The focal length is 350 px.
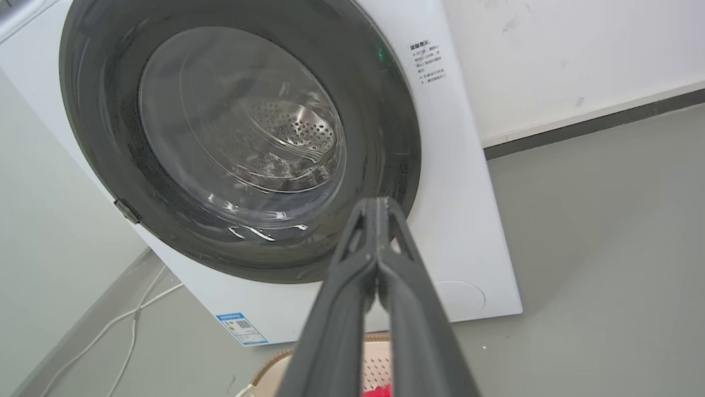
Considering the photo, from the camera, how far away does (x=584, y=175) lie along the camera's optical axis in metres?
0.855

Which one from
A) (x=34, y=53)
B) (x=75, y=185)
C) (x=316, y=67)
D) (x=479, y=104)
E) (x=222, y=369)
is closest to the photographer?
(x=316, y=67)

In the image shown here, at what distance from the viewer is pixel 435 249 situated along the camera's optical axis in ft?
1.796

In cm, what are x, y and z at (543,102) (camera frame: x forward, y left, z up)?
(95.5, -54.0, 27.2)

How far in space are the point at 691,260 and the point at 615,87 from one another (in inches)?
21.00

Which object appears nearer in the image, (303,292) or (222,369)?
(303,292)

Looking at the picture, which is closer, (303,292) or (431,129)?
(431,129)

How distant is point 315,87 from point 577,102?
83.7 centimetres

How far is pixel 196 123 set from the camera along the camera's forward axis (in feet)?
1.754

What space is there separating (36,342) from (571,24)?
1.742 m

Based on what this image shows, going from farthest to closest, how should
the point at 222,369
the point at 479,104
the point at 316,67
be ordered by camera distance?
the point at 479,104 > the point at 222,369 > the point at 316,67

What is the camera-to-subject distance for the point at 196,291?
2.369ft

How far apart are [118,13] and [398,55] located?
0.318 m

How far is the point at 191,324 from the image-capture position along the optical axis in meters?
1.042

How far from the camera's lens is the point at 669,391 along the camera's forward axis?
453 millimetres

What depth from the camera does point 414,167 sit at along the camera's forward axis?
420mm

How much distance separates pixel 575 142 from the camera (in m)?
0.977

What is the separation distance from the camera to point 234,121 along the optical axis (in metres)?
0.522

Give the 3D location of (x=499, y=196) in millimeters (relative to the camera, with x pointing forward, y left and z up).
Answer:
(931, -398, 5)

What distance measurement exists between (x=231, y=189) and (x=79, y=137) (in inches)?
8.68

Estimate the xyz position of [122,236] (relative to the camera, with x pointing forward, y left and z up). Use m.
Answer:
(1.362, 0.876, -0.146)

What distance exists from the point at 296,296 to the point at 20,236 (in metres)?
0.976

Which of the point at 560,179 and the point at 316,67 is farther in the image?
the point at 560,179
